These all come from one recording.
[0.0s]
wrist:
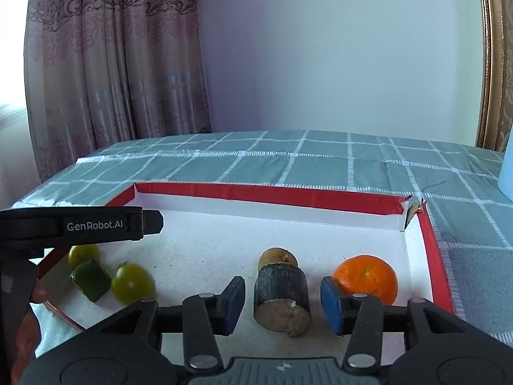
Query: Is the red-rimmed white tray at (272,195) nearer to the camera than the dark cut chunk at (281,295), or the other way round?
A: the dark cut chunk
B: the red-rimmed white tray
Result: A: the dark cut chunk
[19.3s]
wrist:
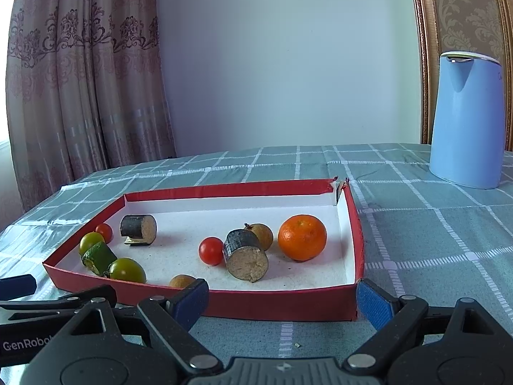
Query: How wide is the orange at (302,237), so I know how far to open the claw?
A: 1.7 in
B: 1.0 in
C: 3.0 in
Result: A: 1.7 in
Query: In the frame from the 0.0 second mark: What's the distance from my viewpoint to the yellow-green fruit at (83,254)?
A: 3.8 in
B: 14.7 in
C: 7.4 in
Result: C: 7.4 in
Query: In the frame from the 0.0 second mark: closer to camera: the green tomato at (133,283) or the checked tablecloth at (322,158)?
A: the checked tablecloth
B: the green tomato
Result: B: the green tomato
